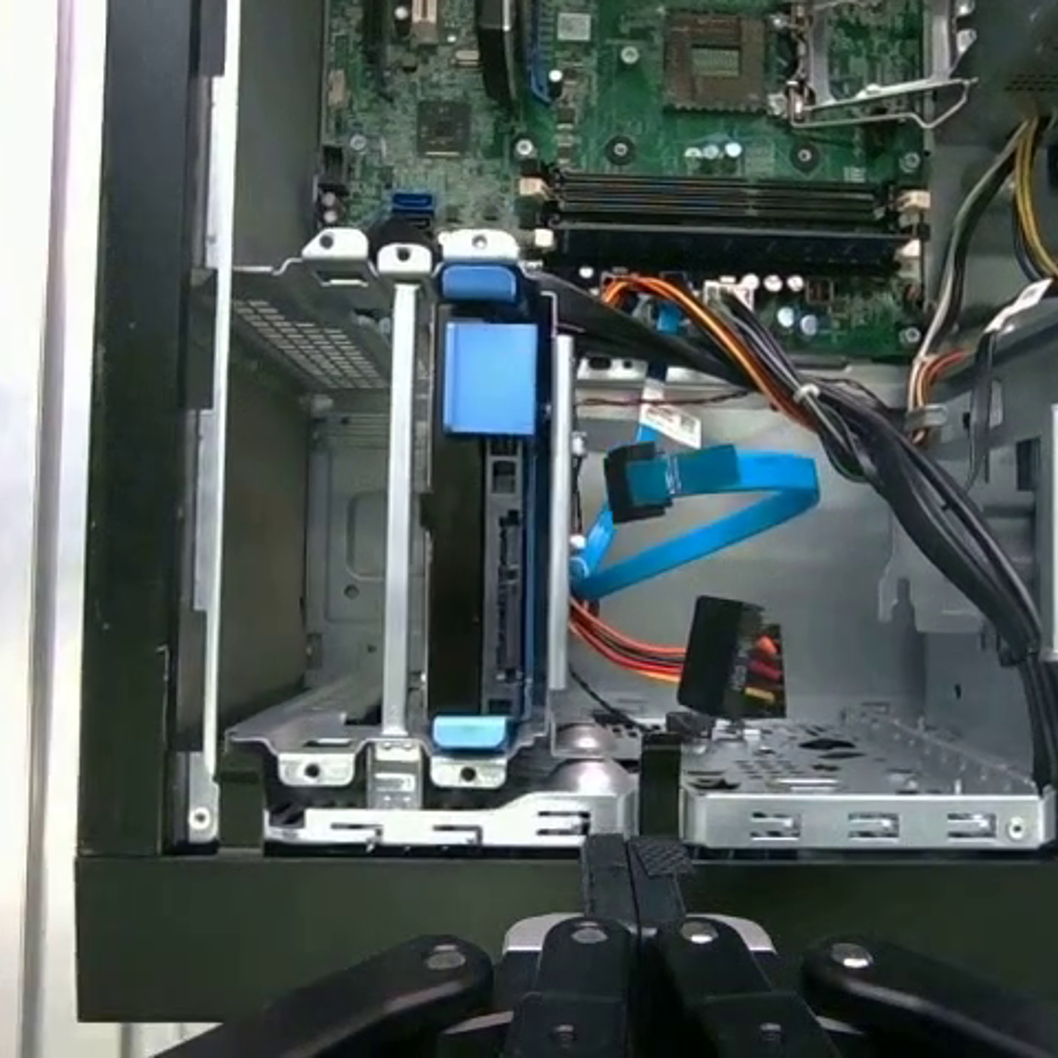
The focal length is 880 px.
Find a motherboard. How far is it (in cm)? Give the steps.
Location: (629, 133)
Edge pixels: (320, 179), (924, 179)
Size in pixels = 924 - 320 = 604 px
True size: about 24.2 cm
Depth = focal length * true size / size in pixels = 880 * 24.2 / 604 = 35.3 cm
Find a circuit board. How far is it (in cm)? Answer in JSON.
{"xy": [633, 89], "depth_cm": 35.3}
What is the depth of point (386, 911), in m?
0.186
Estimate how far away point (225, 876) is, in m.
0.185
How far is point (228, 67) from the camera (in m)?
0.197
